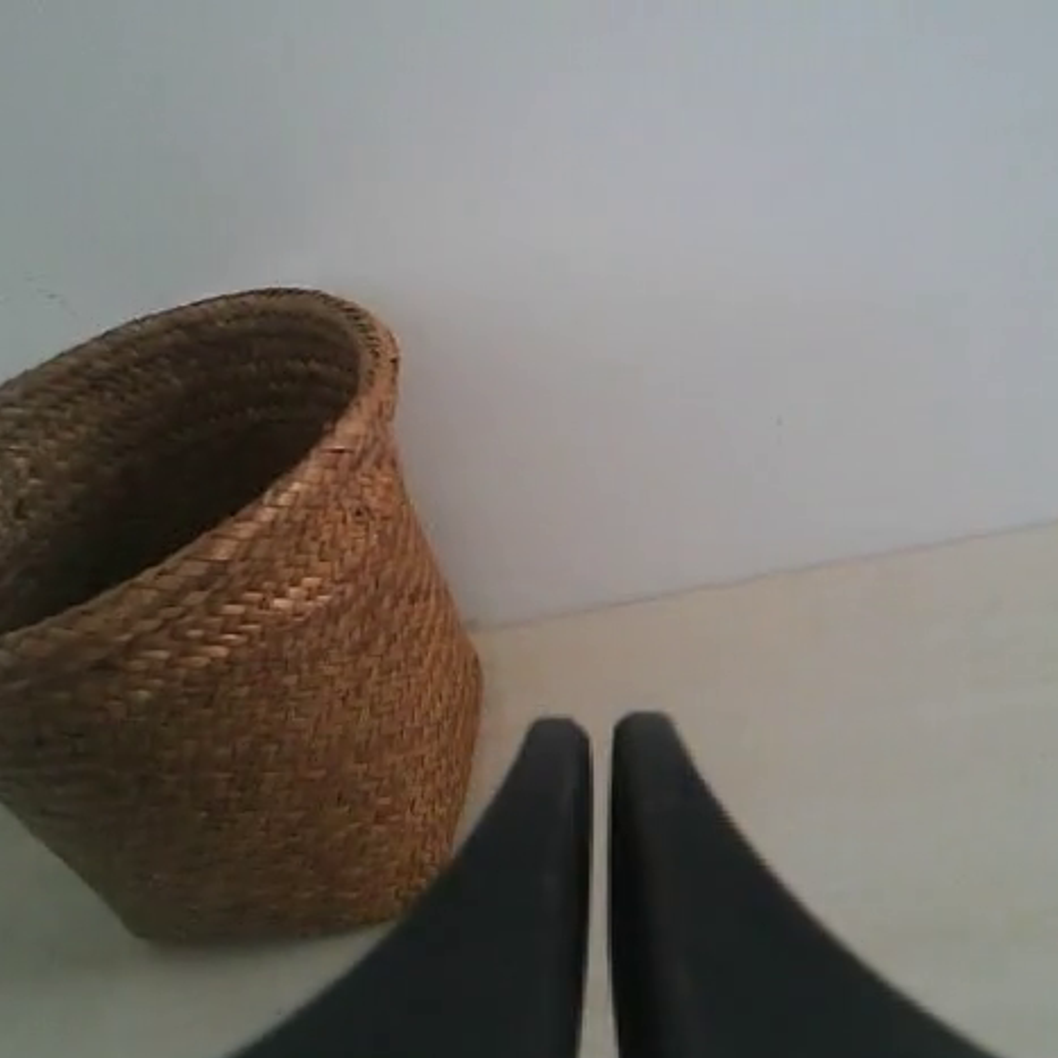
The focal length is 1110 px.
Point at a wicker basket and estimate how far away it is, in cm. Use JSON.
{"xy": [171, 621], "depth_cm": 37.8}
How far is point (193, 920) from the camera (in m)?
0.502
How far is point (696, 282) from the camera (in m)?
0.539
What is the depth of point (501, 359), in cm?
56.7
